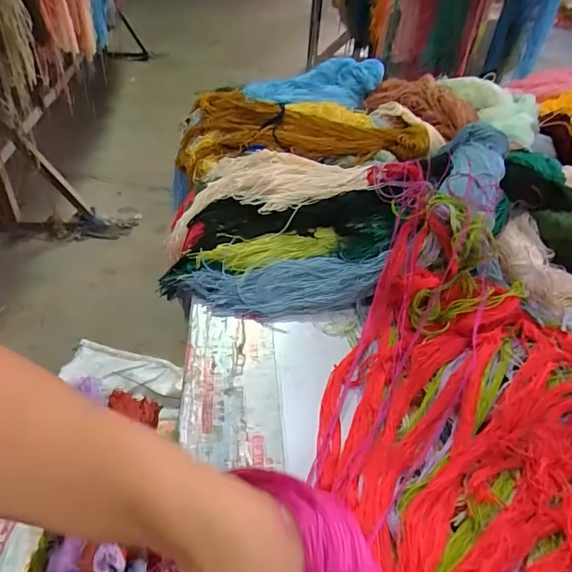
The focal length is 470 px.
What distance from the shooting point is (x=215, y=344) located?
1.459 feet

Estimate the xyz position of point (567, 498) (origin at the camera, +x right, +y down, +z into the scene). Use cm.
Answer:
(18.4, 13.9, 30.8)

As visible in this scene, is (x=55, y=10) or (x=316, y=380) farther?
(x=55, y=10)

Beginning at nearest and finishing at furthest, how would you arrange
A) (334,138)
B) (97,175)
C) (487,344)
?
(487,344), (334,138), (97,175)

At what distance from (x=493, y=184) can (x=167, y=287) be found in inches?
14.45

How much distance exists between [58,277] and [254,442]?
1.148m

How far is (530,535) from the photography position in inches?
11.84

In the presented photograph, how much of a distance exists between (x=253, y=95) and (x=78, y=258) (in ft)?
2.709

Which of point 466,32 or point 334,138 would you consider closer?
point 334,138

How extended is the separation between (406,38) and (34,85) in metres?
1.127

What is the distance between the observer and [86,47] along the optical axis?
1625 mm

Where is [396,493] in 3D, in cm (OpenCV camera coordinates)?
(7.8, 14.7, 33.2)

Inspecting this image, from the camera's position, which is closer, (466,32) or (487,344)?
(487,344)

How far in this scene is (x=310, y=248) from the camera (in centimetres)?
52.1

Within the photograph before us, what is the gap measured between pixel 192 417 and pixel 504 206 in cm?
39.2

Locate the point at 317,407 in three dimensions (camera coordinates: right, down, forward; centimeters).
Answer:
(2.7, 10.4, 40.0)

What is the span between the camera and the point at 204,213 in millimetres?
542

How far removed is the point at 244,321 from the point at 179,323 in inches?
29.15

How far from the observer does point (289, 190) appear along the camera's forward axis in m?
0.540

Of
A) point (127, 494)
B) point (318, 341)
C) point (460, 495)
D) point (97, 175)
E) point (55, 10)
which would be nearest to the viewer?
point (127, 494)

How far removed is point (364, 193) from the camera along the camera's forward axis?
0.538 m

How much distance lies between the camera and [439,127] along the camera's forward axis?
2.385 feet

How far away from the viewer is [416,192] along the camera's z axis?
50.6 cm
